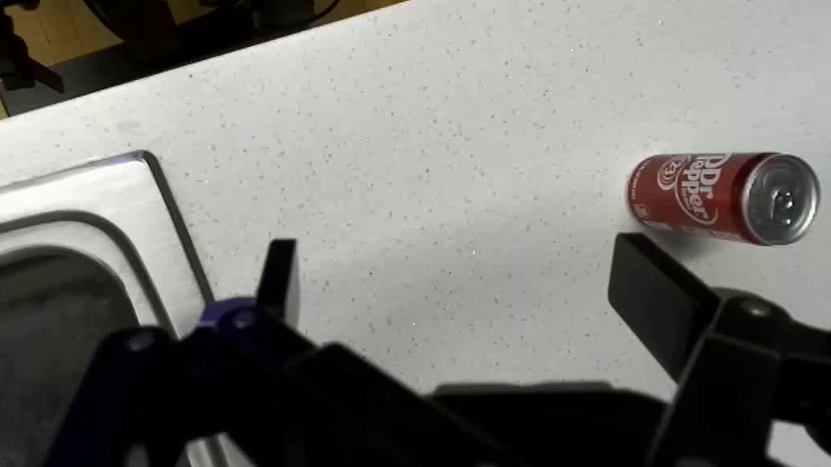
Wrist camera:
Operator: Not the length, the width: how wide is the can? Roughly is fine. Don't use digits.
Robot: Six centimetres.
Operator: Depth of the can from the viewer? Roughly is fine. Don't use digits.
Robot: Thirty-nine centimetres.
